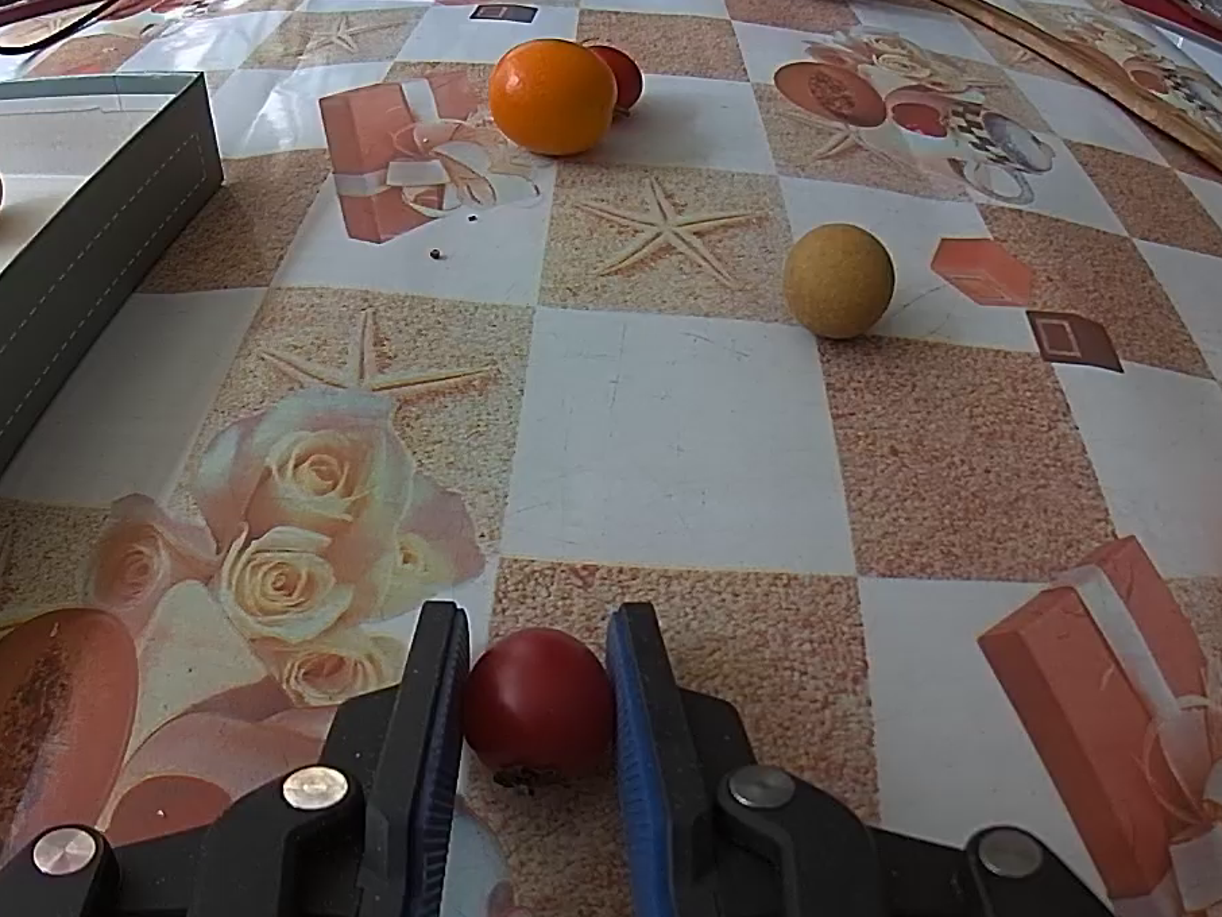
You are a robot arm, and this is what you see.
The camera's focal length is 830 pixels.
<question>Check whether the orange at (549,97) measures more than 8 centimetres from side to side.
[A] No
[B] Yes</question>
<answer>[A]</answer>
